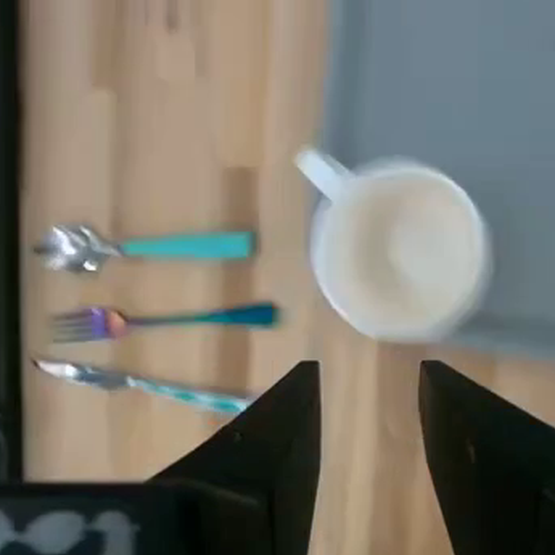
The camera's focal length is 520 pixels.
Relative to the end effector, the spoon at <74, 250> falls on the left.
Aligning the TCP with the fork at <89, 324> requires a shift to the left.
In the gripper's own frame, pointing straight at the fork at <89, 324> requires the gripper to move down.
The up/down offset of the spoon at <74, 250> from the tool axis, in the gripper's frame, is 5 cm down.
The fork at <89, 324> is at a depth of 44 cm.
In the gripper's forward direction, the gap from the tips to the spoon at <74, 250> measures 31 cm.
